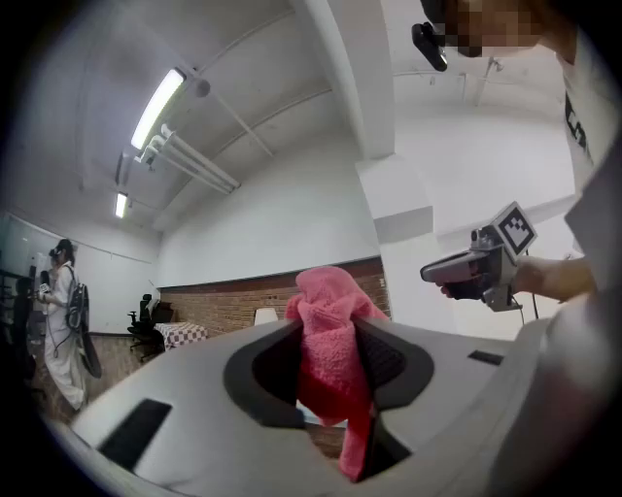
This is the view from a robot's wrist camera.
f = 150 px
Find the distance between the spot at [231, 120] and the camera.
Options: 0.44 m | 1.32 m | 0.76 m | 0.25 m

1.32 m

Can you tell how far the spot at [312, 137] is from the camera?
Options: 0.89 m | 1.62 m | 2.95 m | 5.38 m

1.62 m

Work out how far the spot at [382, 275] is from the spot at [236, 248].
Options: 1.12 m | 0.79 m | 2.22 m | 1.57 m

1.57 m

